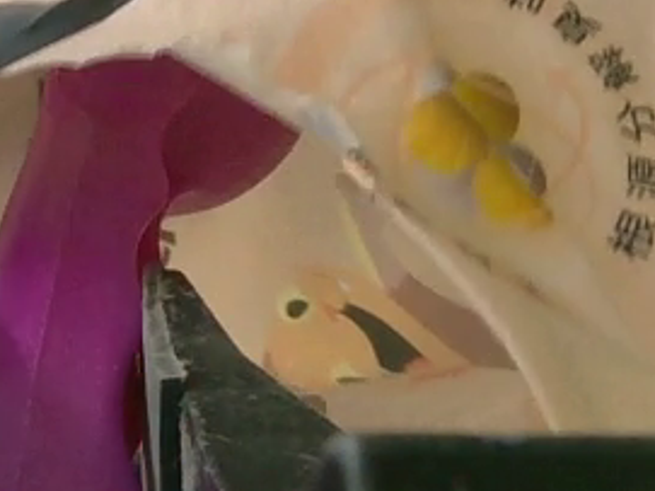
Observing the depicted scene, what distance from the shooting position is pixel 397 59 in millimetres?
131

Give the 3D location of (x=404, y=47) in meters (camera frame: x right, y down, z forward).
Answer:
(0.009, -0.024, 0.131)

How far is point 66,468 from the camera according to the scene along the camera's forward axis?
10.5 centimetres

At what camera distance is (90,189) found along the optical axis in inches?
5.57

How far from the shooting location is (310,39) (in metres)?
0.13

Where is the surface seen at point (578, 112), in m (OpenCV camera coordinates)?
(0.030, -0.017, 0.138)

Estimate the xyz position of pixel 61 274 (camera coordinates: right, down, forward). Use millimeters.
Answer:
(-33, 4, 127)

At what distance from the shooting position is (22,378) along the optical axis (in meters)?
0.11

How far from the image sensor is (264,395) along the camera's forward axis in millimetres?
97

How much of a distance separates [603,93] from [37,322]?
0.248 ft

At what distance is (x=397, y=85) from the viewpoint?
0.13 metres

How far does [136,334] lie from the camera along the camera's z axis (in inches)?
4.96

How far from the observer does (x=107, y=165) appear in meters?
0.15
